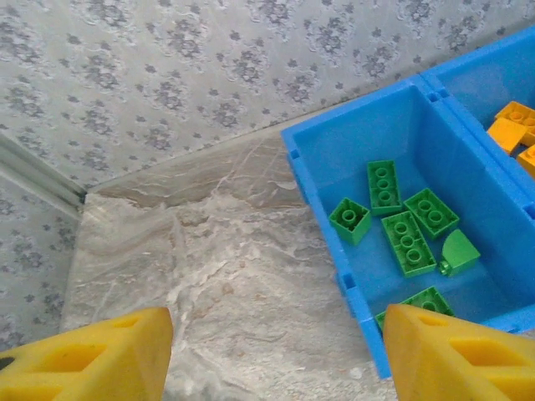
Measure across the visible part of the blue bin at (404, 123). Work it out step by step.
Real span ≈ 15.4 cm
Edge pixels: (333, 258), (517, 184)
Apparent span = √((517 − 333)² + (258 − 184)²) = 198 px
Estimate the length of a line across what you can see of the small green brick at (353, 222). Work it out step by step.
Real span ≈ 4.3 cm
Edge pixels: (336, 208), (366, 233)
Apparent span = √((366 − 336)² + (233 − 208)²) = 39 px
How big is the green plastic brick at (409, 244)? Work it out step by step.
Real span ≈ 6.7 cm
Edge pixels: (397, 215), (422, 273)
Apparent span = √((422 − 397)² + (273 − 215)²) = 63 px
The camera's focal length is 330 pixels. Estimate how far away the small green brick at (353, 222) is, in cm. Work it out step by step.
Depth = focal length × real span / apparent span = 330 × 4.3 / 39 = 36.4 cm
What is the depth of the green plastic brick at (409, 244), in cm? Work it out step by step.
Depth = focal length × real span / apparent span = 330 × 6.7 / 63 = 35.1 cm
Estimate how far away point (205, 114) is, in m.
0.490
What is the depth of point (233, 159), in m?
0.496
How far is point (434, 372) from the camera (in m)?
0.065
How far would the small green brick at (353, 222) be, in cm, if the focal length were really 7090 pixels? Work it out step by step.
Depth = focal length × real span / apparent span = 7090 × 4.3 / 39 = 781.7 cm
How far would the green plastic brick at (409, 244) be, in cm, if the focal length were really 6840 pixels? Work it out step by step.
Depth = focal length × real span / apparent span = 6840 × 6.7 / 63 = 727.4 cm
